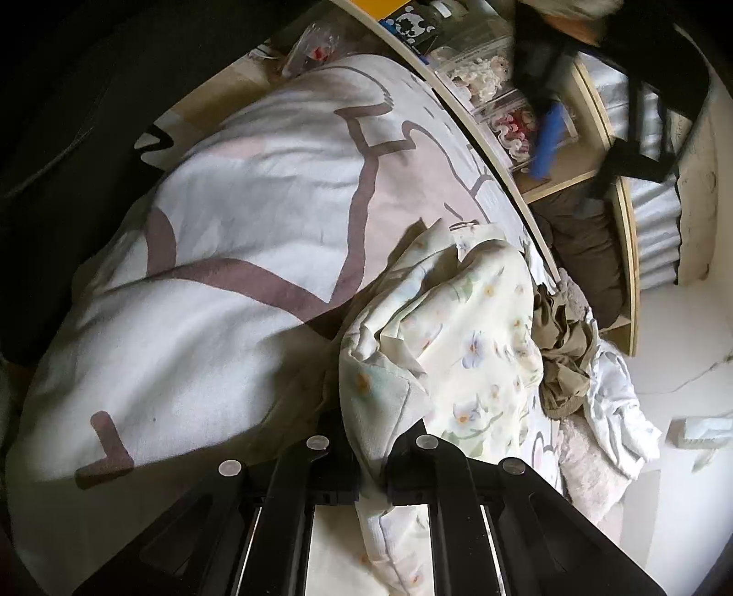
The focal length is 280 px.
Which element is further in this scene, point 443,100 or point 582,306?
point 582,306

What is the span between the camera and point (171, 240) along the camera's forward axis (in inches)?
3.33

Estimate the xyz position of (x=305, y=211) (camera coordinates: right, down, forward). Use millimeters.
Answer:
(-31, -50, 131)

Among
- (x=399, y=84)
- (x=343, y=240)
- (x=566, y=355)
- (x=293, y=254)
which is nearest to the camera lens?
(x=293, y=254)

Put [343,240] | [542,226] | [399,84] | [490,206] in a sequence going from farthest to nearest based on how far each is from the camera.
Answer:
[542,226] > [490,206] > [399,84] > [343,240]

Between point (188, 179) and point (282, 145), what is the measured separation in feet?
0.198

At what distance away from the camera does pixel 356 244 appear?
15.2 centimetres

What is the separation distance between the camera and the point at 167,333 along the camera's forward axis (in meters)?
0.076

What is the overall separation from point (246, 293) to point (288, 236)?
1.38 inches

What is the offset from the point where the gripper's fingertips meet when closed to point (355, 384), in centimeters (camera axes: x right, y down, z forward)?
(-0.5, -1.3, -3.8)

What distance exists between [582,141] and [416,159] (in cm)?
62.2

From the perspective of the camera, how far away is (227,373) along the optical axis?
89 millimetres

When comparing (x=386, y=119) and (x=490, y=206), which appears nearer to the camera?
(x=386, y=119)

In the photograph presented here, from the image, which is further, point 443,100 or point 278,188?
point 443,100

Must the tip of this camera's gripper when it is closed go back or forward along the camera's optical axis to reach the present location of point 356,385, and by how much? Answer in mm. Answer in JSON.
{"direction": "back", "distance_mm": 38}

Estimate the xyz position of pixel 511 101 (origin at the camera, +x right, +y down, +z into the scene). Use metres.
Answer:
(0.345, -0.509, 0.470)

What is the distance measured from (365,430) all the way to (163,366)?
2.73 inches

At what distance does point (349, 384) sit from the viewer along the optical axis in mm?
92

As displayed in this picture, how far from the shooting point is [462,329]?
0.149 metres

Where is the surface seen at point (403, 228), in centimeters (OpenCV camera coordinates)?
(2.4, -5.9, 18.9)

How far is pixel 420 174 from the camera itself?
0.769ft

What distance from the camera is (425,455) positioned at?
0.255 feet

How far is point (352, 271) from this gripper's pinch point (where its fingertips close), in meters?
0.061

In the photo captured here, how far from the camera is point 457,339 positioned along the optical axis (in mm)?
148

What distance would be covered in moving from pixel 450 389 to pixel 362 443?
74mm

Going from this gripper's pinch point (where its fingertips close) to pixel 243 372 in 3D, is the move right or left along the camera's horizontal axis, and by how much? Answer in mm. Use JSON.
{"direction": "left", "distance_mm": 46}
